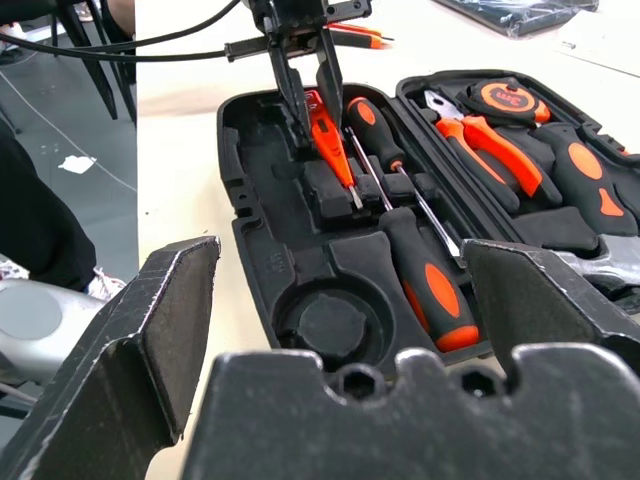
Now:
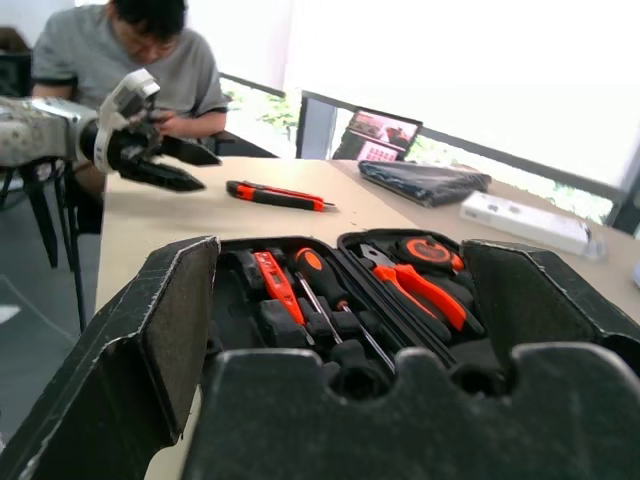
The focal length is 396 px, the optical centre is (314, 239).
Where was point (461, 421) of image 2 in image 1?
on the gripper
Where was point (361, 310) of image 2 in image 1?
[417, 172]
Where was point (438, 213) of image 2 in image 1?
[525, 44]
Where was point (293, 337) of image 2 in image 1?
[338, 204]
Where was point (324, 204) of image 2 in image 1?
[383, 39]
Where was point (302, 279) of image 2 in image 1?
[352, 136]
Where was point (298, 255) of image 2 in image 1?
[349, 106]
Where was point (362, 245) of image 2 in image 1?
[426, 92]
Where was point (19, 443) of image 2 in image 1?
on the gripper
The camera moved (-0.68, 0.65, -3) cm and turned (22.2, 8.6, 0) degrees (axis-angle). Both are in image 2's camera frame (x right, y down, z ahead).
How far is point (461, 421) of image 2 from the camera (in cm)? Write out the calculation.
In image 1: it moves with the camera, so can't triangulate
Estimated depth ≈ 4.3 cm
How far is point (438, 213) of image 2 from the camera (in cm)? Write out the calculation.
In image 1: (525, 44)
Lens distortion: small
Without the rotation = (525, 44) rotated by (-22.2, -8.6, 0) degrees = (437, 217)
Shift in y = 217 - 213 = 4 px, too small to triangulate
Estimated depth ≈ 61.2 cm
